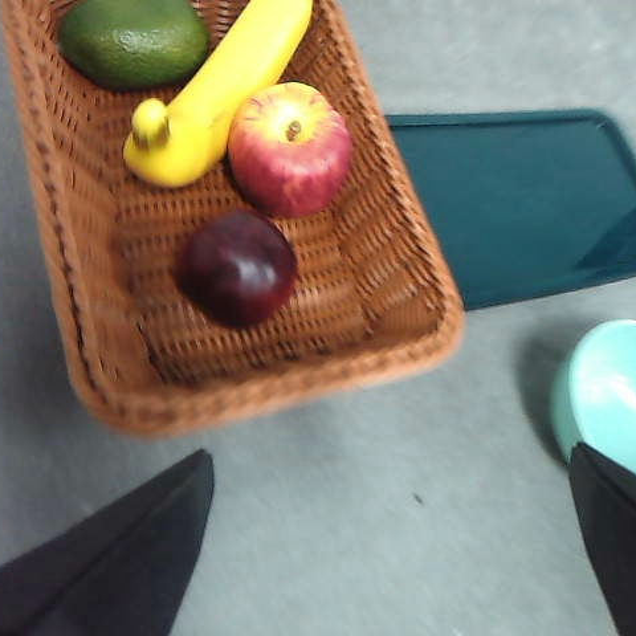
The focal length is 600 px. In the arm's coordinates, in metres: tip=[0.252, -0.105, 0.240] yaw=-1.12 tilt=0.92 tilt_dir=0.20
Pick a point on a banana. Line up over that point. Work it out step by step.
Banana: pixel (219, 86)
Spot straight below the gripper: (262, 585)
Gap right in the picture ≈ -0.062 m
Gap up in the picture ≈ 0.253 m
Picture right, in the arm's axes = (cos(yaw), sin(yaw)) = (cos(-1.12), sin(-1.12)) = (0.436, -0.900)
Picture up, in the arm's axes = (-sin(yaw), cos(yaw)) = (0.900, 0.436)
Move = gap right × picture right + gap up × picture up = -0.062 × (0.436, -0.900) + 0.253 × (0.900, 0.436) = (0.201, 0.166) m
Target = tip + move = (0.252, -0.105) + (0.201, 0.166) = (0.453, 0.061) m
Length of the move = √(0.201² + 0.166²) = 0.261 m
Lined up before the move (within 0.02 m)? 0.261 ≥ 0.02, so no
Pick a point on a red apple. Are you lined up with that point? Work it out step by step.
Red apple: pixel (289, 149)
Spot straight below the gripper: (262, 585)
Gap right in the picture ≈ -0.019 m, ignoring height (the point only appears right of the landing spot because of the viewpoint)
Gap up in the picture ≈ 0.208 m
Picture right, in the arm's axes = (cos(yaw), sin(yaw)) = (cos(-1.12), sin(-1.12)) = (0.436, -0.900)
Picture up, in the arm's axes = (-sin(yaw), cos(yaw)) = (0.900, 0.436)
Move = gap right × picture right + gap up × picture up = -0.019 × (0.436, -0.900) + 0.208 × (0.900, 0.436) = (0.179, 0.108) m
Target = tip + move = (0.252, -0.105) + (0.179, 0.108) = (0.431, 0.003) m
Length of the move = √(0.179² + 0.108²) = 0.209 m
Lined up (within 0.02 m)? 0.209 ≥ 0.02, so no
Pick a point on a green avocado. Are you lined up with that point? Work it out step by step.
Green avocado: pixel (134, 40)
Spot straight below the gripper: (262, 585)
Gap right in the picture ≈ -0.111 m
Gap up in the picture ≈ 0.274 m
Picture right, in the arm's axes = (cos(yaw), sin(yaw)) = (cos(-1.12), sin(-1.12)) = (0.436, -0.900)
Picture up, in the arm's axes = (-sin(yaw), cos(yaw)) = (0.900, 0.436)
Move = gap right × picture right + gap up × picture up = -0.111 × (0.436, -0.900) + 0.274 × (0.900, 0.436) = (0.198, 0.219) m
Target = tip + move = (0.252, -0.105) + (0.198, 0.219) = (0.450, 0.114) m
Length of the move = √(0.198² + 0.219²) = 0.295 m
Lined up (within 0.02 m)? 0.295 ≥ 0.02, so no
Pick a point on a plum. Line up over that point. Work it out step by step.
Plum: pixel (236, 269)
Spot straight below the gripper: (262, 585)
Gap right in the picture ≈ -0.037 m
Gap up in the picture ≈ 0.133 m
Picture right, in the arm's axes = (cos(yaw), sin(yaw)) = (cos(-1.12), sin(-1.12)) = (0.436, -0.900)
Picture up, in the arm's axes = (-sin(yaw), cos(yaw)) = (0.900, 0.436)
Move = gap right × picture right + gap up × picture up = -0.037 × (0.436, -0.900) + 0.133 × (0.900, 0.436) = (0.104, 0.091) m
Target = tip + move = (0.252, -0.105) + (0.104, 0.091) = (0.356, -0.014) m
Length of the move = √(0.104² + 0.091²) = 0.138 m
Lined up before the move (within 0.02 m)? 0.138 ≥ 0.02, so no
